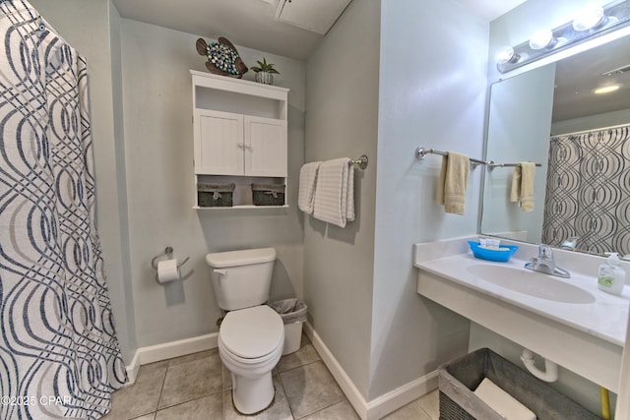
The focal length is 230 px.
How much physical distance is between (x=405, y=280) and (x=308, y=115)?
4.58 ft

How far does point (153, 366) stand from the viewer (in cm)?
158

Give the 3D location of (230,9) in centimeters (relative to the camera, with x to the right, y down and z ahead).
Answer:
(-50, -119, 134)

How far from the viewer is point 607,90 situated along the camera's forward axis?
1045 millimetres

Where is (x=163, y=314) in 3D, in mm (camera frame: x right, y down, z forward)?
(-1088, 751, 1637)

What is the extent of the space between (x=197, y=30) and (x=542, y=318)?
93.8 inches

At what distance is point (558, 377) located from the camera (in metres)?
1.13

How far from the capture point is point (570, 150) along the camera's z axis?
1.16 m

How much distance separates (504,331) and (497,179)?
0.97 meters

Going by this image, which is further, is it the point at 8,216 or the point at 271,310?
the point at 271,310

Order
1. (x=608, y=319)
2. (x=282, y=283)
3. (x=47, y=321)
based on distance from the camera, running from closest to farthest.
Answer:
(x=608, y=319) → (x=47, y=321) → (x=282, y=283)

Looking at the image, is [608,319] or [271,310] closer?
[608,319]

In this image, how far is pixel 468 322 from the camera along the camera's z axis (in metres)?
1.49

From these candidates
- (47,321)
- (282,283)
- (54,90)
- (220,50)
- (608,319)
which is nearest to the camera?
(608,319)

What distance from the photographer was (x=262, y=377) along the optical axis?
1.24 m

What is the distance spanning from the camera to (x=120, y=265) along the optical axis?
1.38 metres

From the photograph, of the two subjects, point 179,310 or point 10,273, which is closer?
point 10,273

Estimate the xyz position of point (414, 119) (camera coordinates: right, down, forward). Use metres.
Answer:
(0.52, -0.47, 1.19)

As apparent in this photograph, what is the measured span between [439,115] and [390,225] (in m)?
0.69

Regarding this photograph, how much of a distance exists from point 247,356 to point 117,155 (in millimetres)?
1355

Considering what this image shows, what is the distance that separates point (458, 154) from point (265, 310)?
1.50 metres

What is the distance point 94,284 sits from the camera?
1.23 metres

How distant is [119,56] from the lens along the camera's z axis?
55.3 inches
